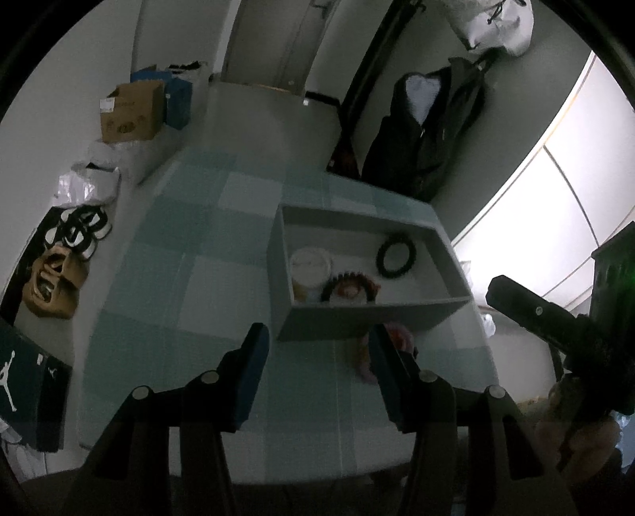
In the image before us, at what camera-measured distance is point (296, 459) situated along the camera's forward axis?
0.135 m

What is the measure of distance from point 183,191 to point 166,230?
63 mm

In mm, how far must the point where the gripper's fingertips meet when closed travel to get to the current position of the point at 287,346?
66

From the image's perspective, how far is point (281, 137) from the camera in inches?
49.35

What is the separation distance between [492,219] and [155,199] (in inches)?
23.86

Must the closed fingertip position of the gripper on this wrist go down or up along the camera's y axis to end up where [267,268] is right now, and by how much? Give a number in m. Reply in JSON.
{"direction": "up", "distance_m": 0.036}

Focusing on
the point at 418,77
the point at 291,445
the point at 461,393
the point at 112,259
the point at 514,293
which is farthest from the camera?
the point at 112,259

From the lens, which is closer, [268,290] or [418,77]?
[268,290]

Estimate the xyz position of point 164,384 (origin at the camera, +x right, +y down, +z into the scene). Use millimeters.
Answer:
(-109, 81, 135)

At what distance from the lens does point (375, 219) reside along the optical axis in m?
0.230

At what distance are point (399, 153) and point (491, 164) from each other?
0.220 m

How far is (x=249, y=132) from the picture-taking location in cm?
118.5

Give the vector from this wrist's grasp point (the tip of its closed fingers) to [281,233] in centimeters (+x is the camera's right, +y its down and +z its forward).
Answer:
(-2.5, -6.2, 4.6)

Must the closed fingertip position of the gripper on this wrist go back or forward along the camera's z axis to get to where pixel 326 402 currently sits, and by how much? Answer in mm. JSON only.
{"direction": "forward", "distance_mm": 39}

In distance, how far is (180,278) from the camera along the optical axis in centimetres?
18.8

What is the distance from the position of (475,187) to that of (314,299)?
46.3cm

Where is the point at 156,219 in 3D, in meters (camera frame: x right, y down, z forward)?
(-0.166, -0.053, 0.210)

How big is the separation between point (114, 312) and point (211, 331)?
0.290 ft

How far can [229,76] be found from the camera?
1670 mm

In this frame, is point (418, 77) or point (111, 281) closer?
point (111, 281)

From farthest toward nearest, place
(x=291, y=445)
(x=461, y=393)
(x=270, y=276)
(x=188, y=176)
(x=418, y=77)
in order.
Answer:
1. (x=418, y=77)
2. (x=188, y=176)
3. (x=270, y=276)
4. (x=291, y=445)
5. (x=461, y=393)

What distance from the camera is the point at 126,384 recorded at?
122mm

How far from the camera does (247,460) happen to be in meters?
0.125

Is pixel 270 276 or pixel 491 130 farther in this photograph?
pixel 491 130

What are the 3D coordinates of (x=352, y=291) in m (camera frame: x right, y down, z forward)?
(0.033, 0.019, 0.225)

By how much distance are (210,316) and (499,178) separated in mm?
538

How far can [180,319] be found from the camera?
0.551 feet
